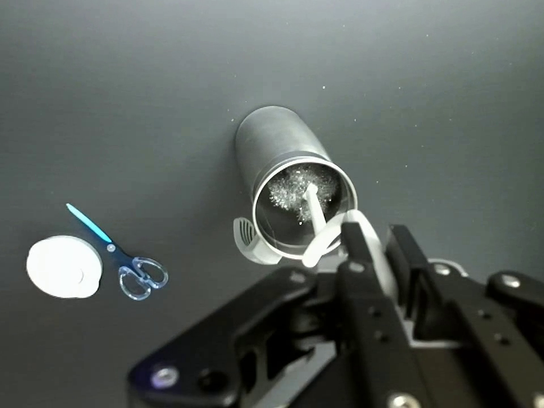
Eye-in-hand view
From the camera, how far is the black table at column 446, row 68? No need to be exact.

530 mm

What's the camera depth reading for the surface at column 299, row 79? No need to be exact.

515 mm

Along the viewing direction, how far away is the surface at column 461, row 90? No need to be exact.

544 mm

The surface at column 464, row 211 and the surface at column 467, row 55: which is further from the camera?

the surface at column 464, row 211

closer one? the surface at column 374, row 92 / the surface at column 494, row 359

the surface at column 494, row 359

